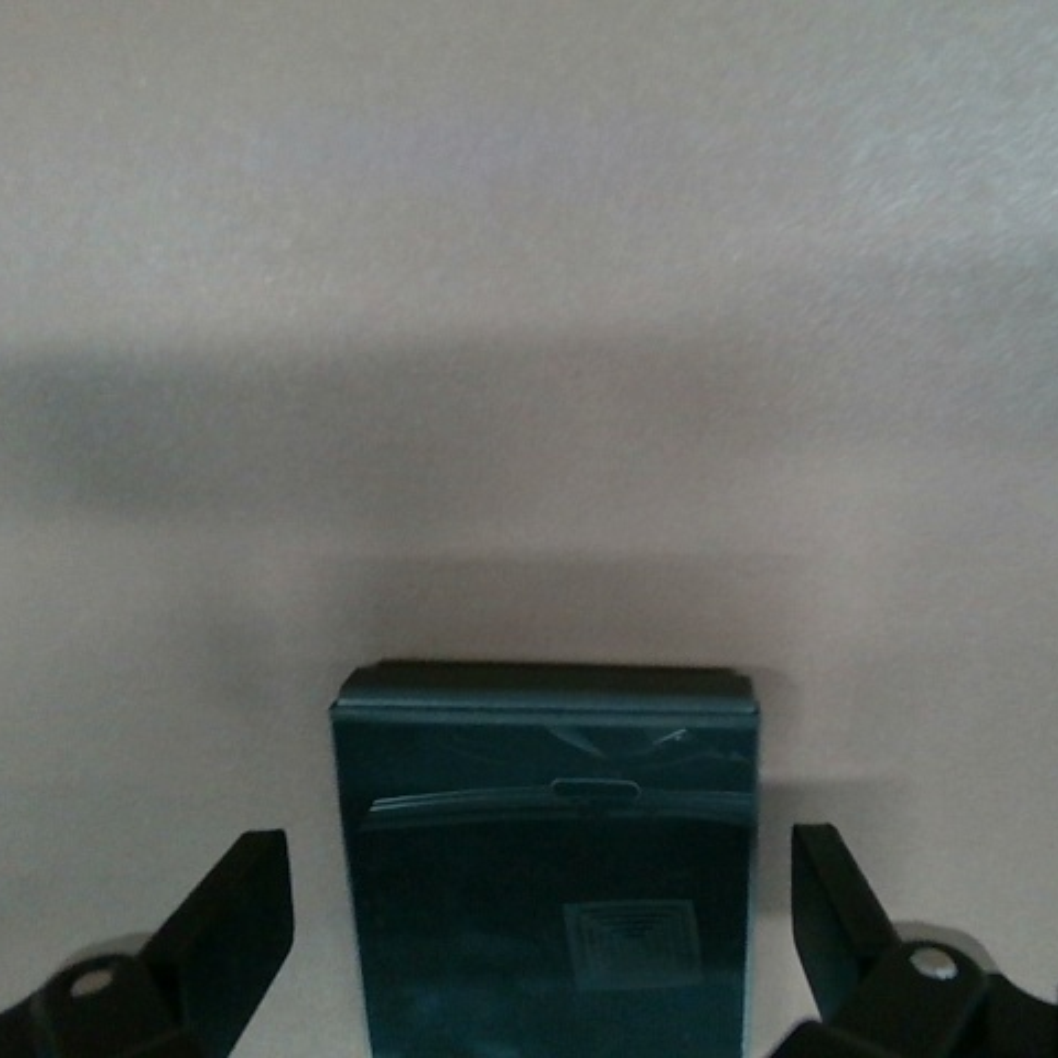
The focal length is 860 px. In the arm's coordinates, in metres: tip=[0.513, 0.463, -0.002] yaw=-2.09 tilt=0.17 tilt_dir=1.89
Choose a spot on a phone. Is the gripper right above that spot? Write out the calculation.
Phone: pixel (547, 860)
Where the gripper would land: (542, 842)
Offset right in the picture: about 0.005 m
Offset up in the picture: about 0.013 m (as if seen from straight overhead; perspective puts the point's pixel below the landing spot)
Picture right, in the arm's axes = (cos(yaw), sin(yaw)) = (cos(-2.09), sin(-2.09)) = (-0.496, -0.868)
Picture up, in the arm's axes = (-sin(yaw), cos(yaw)) = (0.868, -0.496)
Move = offset right * picture right + offset up * picture up = 0.005 * (-0.496, -0.868) + 0.013 * (0.868, -0.496) = (0.009, -0.011) m
Goal = tip + move = (0.513, 0.463) + (0.009, -0.011) = (0.522, 0.452) m
Distance to move = sqrt(0.009^2 + (-0.011)^2) = 0.014 m
Lined up (within 0.02 m)? 0.014 < 0.02, so yes
